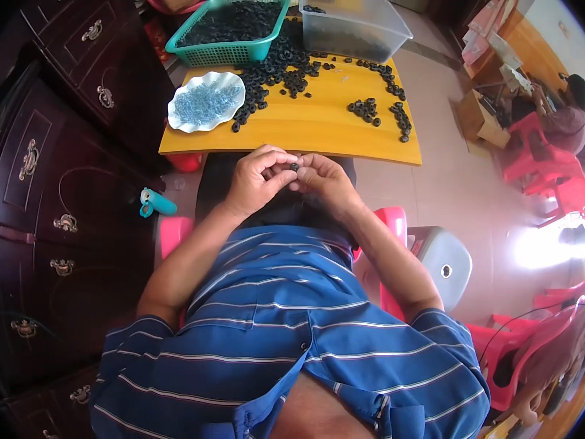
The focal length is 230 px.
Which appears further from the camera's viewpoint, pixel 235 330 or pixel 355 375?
pixel 235 330

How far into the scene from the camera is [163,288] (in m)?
0.308

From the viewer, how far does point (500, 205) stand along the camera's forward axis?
92.5 centimetres

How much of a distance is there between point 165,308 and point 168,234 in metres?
0.144

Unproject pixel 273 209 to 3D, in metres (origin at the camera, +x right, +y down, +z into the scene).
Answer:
(-0.037, -0.019, 0.436)

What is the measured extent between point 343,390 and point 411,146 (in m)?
0.491

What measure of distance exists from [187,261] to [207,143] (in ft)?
0.817

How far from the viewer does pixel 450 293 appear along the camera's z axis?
59.0 centimetres

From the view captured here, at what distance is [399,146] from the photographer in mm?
444

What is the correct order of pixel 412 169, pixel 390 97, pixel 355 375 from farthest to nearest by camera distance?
pixel 412 169 > pixel 390 97 > pixel 355 375

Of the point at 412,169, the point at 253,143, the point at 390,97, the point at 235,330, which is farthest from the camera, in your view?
the point at 412,169

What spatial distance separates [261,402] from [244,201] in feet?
0.901

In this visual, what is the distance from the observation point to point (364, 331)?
227 mm

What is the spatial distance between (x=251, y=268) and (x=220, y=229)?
8.5 cm

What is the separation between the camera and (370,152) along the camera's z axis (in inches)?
17.03

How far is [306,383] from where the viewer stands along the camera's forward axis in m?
0.163

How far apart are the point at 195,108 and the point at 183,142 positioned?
84 mm

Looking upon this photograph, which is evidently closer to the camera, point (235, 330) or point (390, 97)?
point (235, 330)

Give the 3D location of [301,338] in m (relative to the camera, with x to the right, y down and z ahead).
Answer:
(0.009, 0.122, 0.209)

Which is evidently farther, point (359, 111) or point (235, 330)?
point (359, 111)

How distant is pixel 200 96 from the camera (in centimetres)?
43.8

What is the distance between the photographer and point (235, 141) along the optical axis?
43.4 cm

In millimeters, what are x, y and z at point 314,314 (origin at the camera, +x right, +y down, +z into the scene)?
(26, 113, 251)
